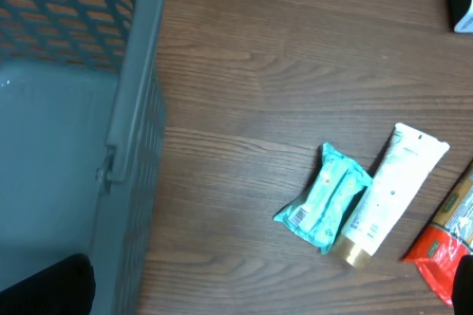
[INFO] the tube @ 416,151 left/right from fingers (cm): right: 19.9
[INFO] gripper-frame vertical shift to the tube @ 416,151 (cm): down: 13.0
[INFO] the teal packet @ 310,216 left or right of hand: right
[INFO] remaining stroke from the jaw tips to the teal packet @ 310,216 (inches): 11.5
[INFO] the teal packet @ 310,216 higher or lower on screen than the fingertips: higher
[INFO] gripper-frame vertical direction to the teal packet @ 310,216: down
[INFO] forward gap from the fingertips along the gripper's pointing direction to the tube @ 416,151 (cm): 34.5
